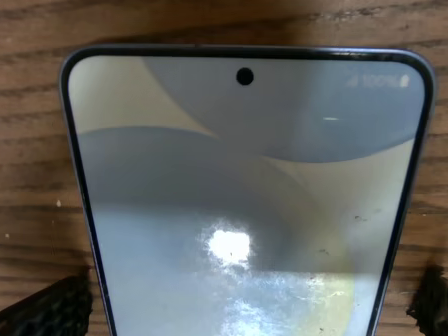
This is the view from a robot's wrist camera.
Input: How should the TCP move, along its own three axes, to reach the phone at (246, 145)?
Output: Estimate: 2 mm right, 48 mm up and 3 mm back.
